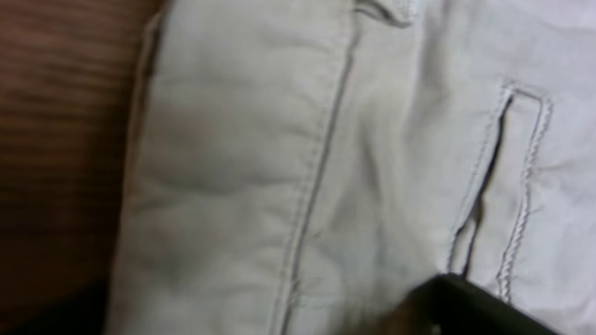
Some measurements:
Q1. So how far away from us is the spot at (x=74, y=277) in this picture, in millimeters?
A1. 94 millimeters

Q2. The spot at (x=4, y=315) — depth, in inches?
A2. 3.5 inches

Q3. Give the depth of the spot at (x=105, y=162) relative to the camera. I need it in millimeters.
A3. 100 millimeters

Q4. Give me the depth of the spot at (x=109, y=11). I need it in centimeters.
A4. 10.5 centimeters

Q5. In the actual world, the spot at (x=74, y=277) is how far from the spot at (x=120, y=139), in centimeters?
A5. 4.1 centimeters

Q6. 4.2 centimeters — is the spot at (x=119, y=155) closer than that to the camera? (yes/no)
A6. no

